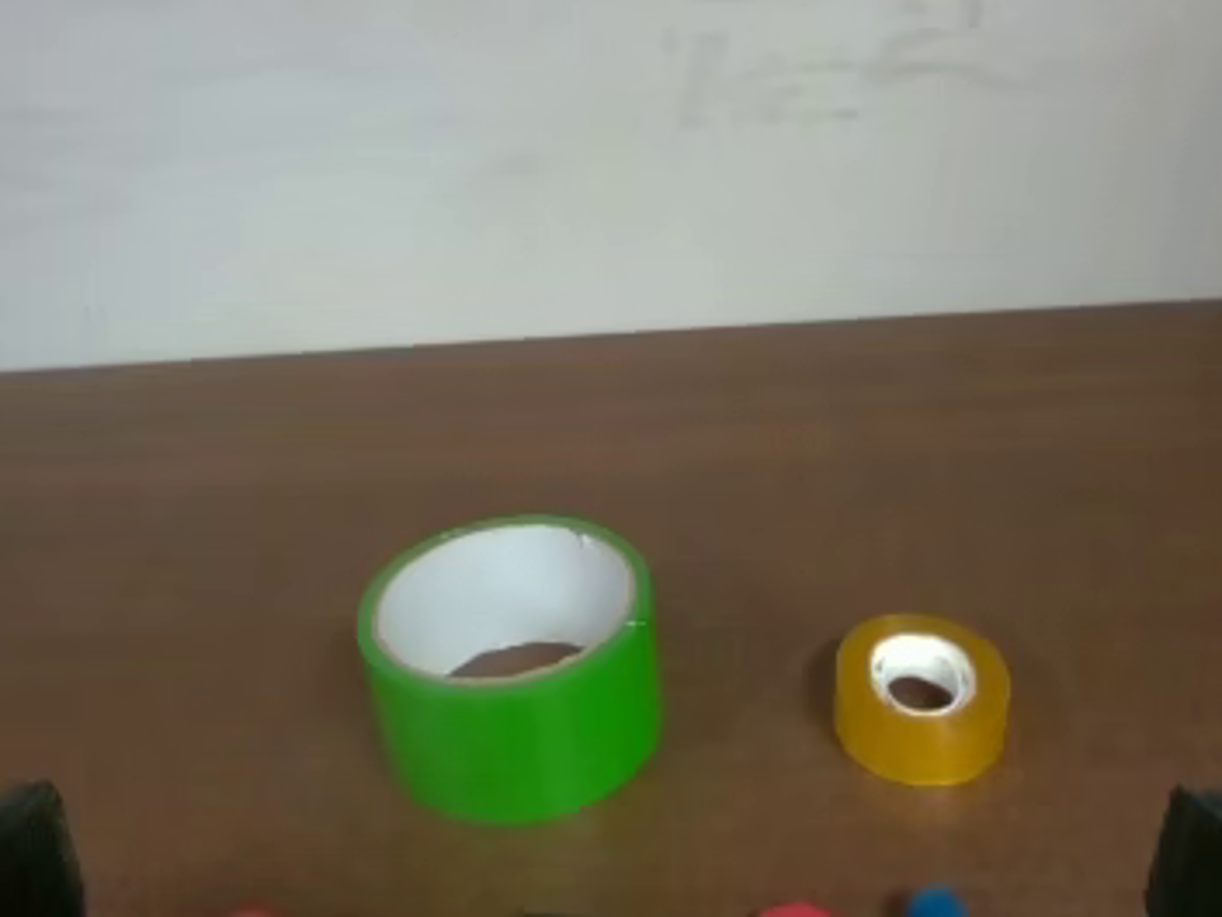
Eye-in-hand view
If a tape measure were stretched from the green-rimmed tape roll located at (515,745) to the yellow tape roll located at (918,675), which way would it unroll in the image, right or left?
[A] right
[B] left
A
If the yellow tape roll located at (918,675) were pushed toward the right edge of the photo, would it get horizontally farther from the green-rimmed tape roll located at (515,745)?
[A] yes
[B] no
A
